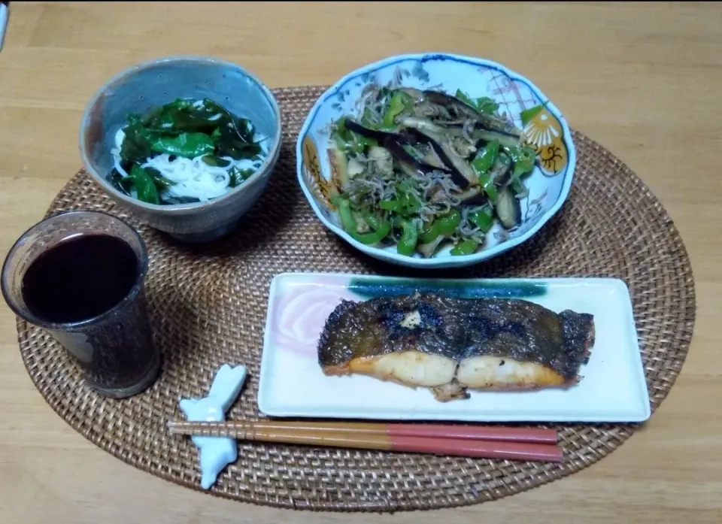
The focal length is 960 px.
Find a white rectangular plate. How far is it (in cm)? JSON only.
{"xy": [402, 402], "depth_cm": 53.7}
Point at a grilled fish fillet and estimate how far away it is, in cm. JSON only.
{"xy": [456, 343], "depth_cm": 53.5}
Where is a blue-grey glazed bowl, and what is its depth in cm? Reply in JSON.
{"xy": [166, 90], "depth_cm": 61.1}
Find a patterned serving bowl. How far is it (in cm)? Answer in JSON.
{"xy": [447, 80], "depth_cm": 64.9}
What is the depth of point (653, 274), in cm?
59.2
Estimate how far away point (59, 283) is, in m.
0.514
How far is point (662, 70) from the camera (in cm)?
71.8
